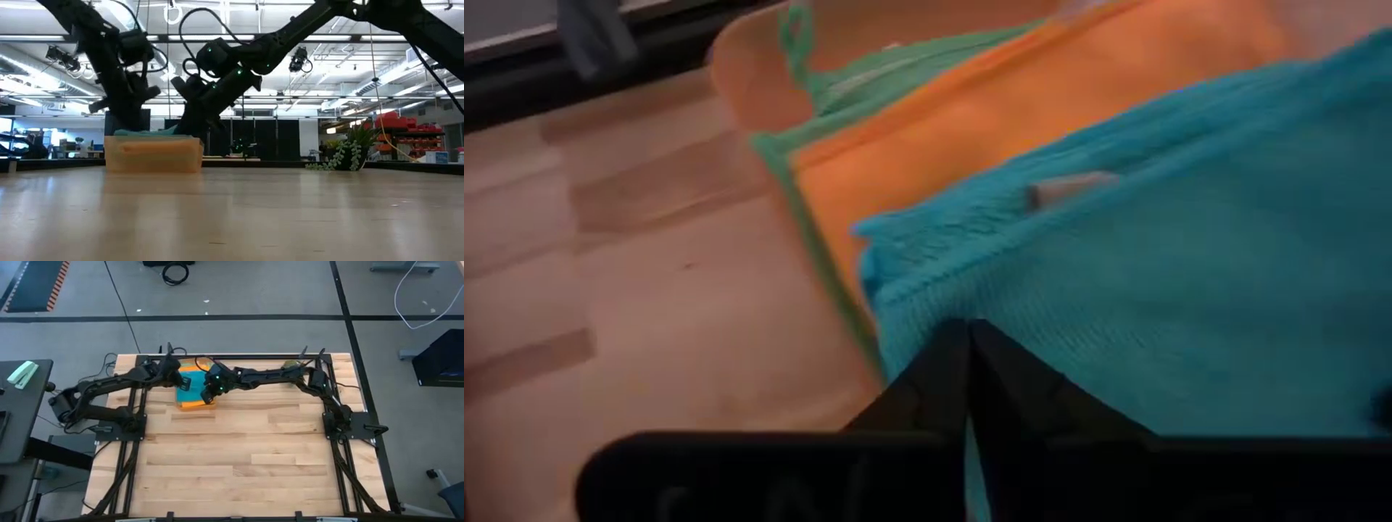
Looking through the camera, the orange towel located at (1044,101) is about fifteen centimetres away.
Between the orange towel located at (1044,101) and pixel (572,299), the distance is seventeen centimetres.
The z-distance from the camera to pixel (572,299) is sixteen centimetres.
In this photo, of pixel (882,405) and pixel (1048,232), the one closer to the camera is pixel (882,405).
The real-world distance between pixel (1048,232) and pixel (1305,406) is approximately eight centimetres.
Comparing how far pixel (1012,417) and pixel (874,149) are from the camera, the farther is pixel (874,149).
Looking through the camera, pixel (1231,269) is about twelve centimetres away.
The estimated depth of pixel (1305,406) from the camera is twelve centimetres.
